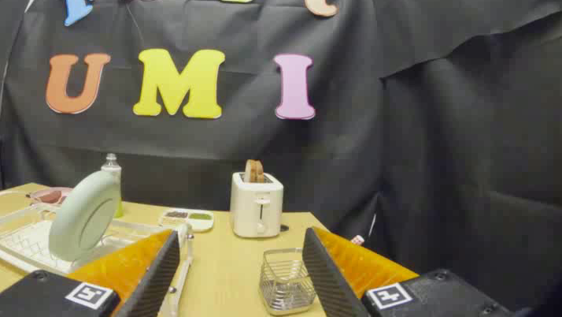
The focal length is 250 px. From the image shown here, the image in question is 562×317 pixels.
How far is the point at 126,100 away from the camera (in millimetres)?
802

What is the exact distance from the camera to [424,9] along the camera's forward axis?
0.626 meters

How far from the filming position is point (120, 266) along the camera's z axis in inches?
3.41

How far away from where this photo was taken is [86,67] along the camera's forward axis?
2.381 feet

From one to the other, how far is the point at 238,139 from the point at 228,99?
0.579ft

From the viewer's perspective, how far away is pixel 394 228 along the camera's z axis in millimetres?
888

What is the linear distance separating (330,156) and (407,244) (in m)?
0.510

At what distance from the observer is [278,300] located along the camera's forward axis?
0.296 m

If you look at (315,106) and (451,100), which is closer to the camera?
(451,100)

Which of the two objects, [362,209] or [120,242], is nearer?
[120,242]

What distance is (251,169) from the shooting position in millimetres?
708

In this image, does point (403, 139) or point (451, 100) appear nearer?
point (451, 100)

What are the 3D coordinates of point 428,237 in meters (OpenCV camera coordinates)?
(0.500, 0.312, 0.700)

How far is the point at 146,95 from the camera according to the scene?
82.4cm

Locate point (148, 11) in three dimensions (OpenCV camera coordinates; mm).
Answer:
(-526, -685, 761)

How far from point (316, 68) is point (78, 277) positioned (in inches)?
40.51

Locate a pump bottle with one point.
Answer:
(112, 169)

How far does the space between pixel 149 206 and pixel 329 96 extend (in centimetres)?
84.9
